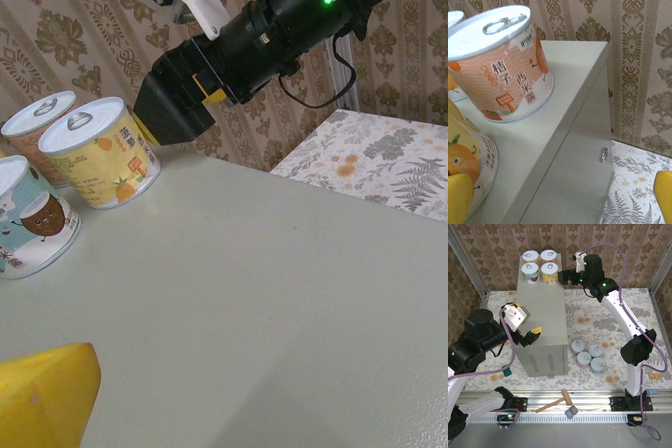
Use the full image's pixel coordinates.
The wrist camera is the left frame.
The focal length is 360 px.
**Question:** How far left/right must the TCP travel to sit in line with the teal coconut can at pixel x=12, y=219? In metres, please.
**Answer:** Something like 0.183 metres to the left.

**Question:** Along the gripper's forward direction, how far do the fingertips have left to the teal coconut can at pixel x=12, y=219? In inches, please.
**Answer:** 6.2 inches or so.

